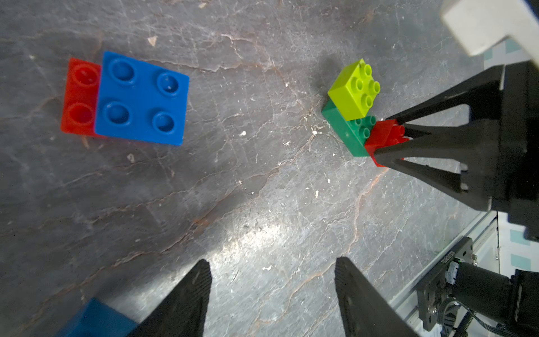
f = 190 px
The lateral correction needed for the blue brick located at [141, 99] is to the left.
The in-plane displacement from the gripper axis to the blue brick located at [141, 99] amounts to 0.055 meters left and 0.075 meters up.
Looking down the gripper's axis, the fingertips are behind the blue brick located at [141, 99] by 0.020 meters.
